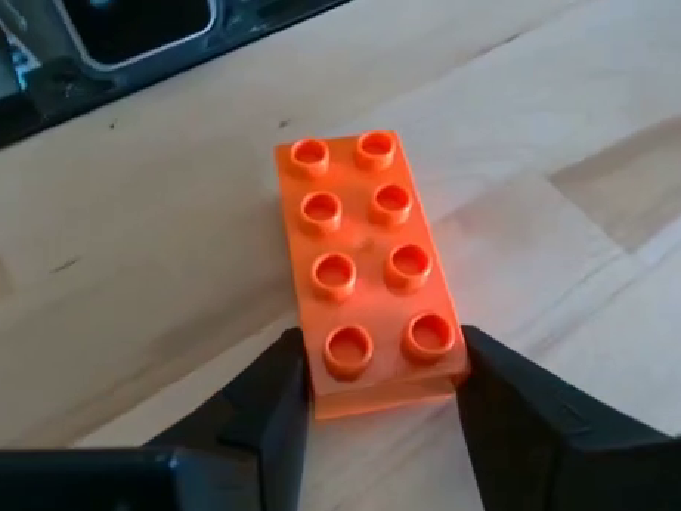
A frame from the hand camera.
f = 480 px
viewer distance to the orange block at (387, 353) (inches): 4
